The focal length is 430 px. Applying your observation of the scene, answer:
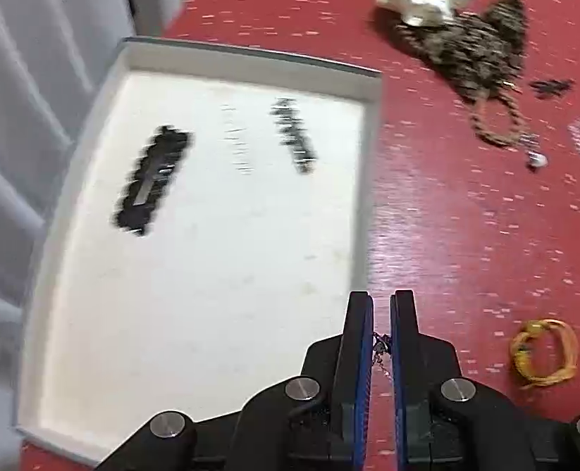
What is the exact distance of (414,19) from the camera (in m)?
0.34

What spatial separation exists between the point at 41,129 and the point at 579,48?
629 mm

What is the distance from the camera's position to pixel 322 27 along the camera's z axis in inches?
14.47

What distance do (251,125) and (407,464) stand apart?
0.937 feet

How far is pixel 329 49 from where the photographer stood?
0.36 meters

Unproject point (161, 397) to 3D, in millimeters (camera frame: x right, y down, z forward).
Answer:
(-85, 102, 255)

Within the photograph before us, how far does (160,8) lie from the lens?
26.22 inches

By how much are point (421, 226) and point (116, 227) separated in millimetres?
218

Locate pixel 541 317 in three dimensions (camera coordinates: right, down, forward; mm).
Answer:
(185, 66, 285)

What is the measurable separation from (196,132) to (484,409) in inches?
11.39

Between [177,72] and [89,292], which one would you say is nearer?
[89,292]

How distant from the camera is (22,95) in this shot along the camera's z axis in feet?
1.21

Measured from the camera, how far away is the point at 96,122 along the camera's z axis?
301mm

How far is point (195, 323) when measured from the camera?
27.2 cm

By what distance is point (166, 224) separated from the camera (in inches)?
11.50

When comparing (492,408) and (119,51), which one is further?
(119,51)

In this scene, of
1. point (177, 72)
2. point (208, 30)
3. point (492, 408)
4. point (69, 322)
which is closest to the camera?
point (492, 408)

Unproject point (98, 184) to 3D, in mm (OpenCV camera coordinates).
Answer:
(-144, -34, 300)

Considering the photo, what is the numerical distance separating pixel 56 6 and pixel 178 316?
35.7 centimetres

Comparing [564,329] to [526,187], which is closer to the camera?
[564,329]

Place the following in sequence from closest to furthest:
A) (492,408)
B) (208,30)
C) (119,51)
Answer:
(492,408) → (119,51) → (208,30)

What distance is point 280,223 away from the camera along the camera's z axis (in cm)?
29.7

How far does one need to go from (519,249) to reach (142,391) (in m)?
0.29
